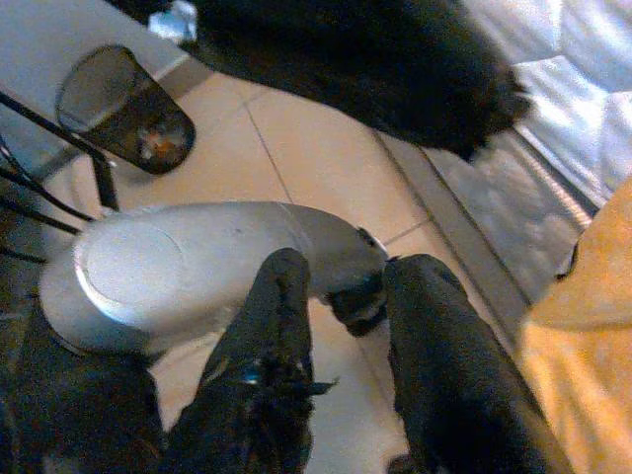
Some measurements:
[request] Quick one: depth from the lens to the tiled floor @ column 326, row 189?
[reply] Approx. 90.1 cm.
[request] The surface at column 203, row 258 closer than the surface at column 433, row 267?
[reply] No.
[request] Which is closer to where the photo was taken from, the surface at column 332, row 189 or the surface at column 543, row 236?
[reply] The surface at column 543, row 236.
